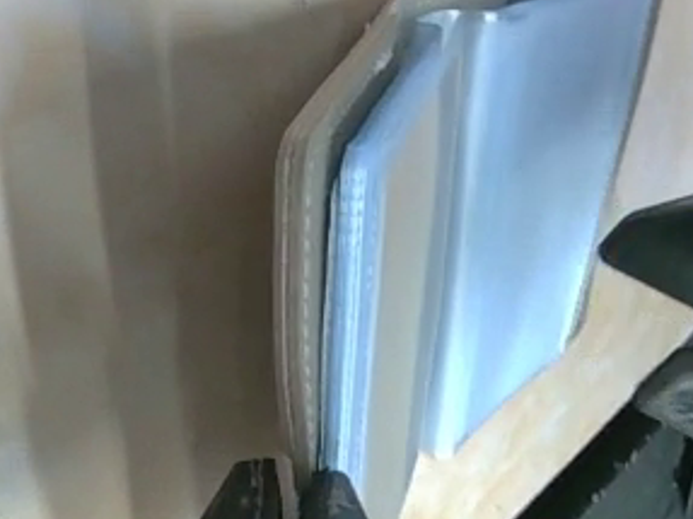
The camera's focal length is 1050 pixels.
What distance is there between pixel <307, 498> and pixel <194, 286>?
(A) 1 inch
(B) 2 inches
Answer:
(B)
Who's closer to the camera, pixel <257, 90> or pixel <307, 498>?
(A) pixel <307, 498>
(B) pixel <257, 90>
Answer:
(A)
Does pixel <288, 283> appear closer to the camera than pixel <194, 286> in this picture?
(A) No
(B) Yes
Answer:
(B)
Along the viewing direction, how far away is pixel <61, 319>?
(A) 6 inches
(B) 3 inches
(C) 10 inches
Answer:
(A)
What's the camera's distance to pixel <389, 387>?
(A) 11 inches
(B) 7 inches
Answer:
(B)
